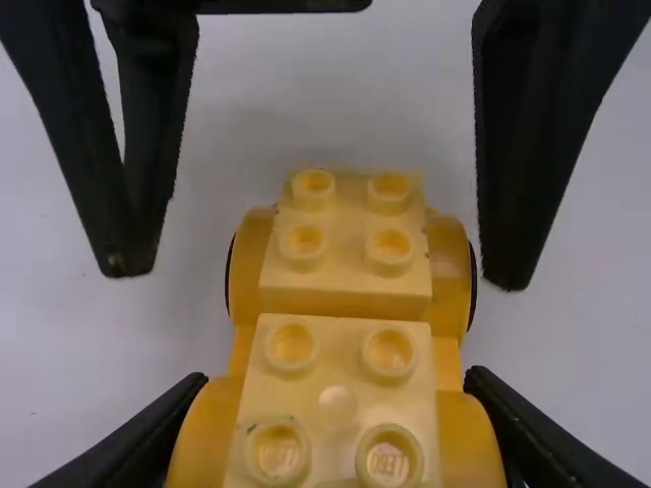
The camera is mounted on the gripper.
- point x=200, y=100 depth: 18.7 cm
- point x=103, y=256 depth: 7.9 cm
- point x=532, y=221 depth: 7.0 cm
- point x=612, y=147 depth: 16.3 cm
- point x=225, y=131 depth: 17.2 cm
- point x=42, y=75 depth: 6.7 cm
